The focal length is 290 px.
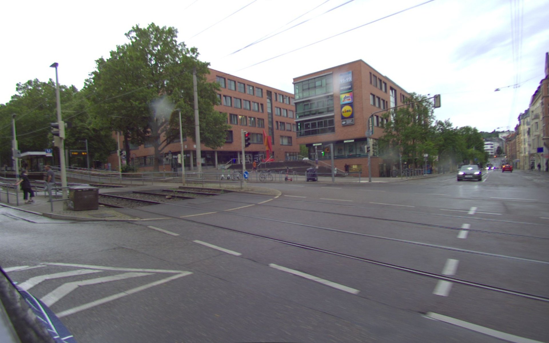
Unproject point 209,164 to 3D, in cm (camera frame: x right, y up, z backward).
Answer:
(-1115, 107, -5258)

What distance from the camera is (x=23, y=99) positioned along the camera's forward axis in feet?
177

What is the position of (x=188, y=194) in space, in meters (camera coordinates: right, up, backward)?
(-4.61, -1.34, -16.20)

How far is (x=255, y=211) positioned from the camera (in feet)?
29.9

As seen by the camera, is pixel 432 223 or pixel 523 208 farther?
pixel 523 208

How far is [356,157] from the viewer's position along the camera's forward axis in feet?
148

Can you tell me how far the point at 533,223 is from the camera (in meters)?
6.32

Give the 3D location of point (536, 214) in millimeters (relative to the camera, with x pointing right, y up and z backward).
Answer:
(6897, -1108, -7379)

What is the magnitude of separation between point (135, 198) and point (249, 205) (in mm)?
7507

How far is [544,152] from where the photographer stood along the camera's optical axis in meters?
56.4

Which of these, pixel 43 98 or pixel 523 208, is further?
pixel 43 98

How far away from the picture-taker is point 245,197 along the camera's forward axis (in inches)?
506

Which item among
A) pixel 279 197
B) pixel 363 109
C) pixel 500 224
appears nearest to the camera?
pixel 500 224

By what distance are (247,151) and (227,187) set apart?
4310cm

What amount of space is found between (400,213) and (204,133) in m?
28.2

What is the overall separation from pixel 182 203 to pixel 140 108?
65.0 feet

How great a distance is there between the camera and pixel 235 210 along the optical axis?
31.0ft

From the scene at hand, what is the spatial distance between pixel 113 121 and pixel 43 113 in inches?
1365

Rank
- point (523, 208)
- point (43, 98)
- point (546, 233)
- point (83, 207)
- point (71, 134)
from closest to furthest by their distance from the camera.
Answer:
point (546, 233) < point (523, 208) < point (83, 207) < point (71, 134) < point (43, 98)

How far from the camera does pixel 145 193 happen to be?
57.1ft

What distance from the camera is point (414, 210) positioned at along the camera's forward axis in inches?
325

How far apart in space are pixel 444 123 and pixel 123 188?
7106 centimetres

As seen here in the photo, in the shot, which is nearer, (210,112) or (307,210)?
(307,210)
